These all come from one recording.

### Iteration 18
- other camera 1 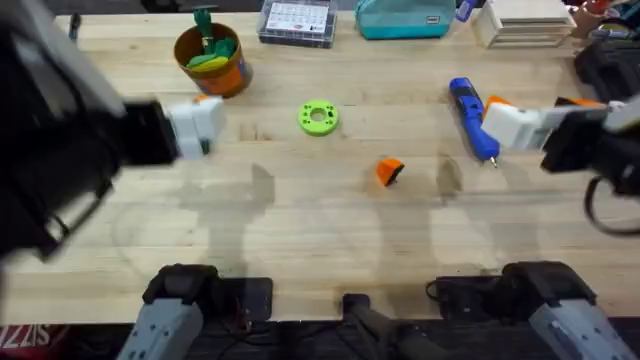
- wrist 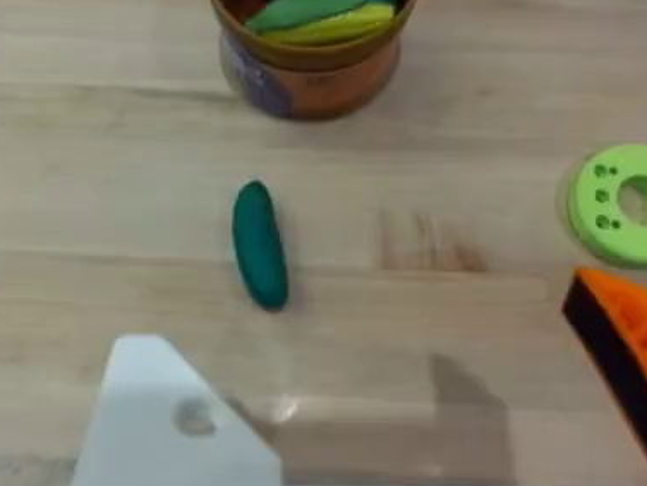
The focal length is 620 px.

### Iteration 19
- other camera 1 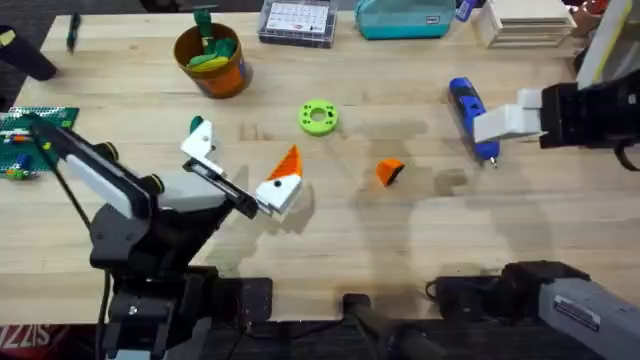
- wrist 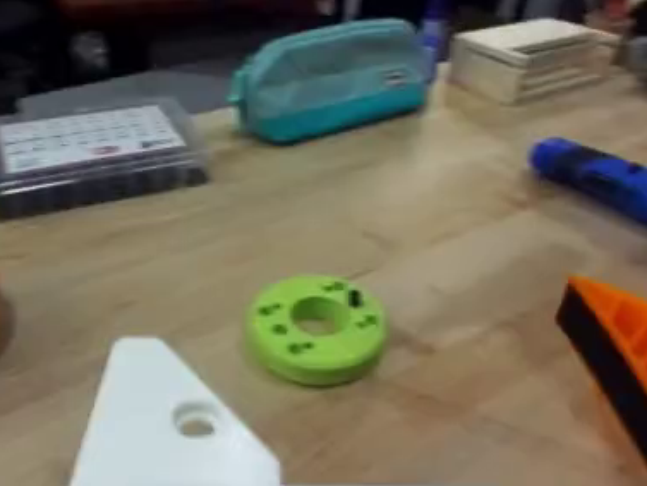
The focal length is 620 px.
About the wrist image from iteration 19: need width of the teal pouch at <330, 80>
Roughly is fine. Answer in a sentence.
My estimate is 103mm.

